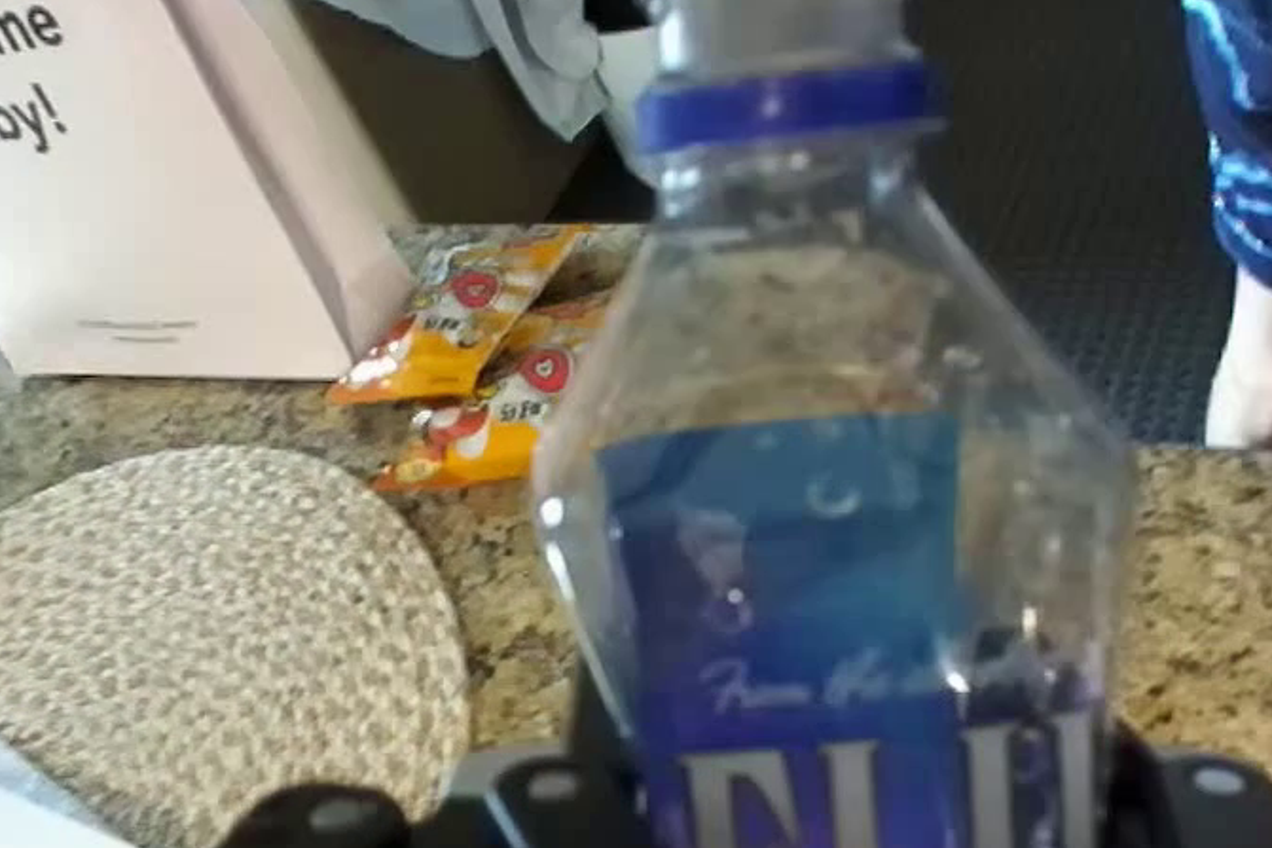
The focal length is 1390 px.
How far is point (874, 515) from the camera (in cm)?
12.7
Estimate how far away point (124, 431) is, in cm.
64.5
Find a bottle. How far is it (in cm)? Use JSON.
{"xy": [833, 469], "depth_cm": 12.7}
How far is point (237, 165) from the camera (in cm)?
53.5
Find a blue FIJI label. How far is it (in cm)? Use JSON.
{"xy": [857, 740], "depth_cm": 13.0}
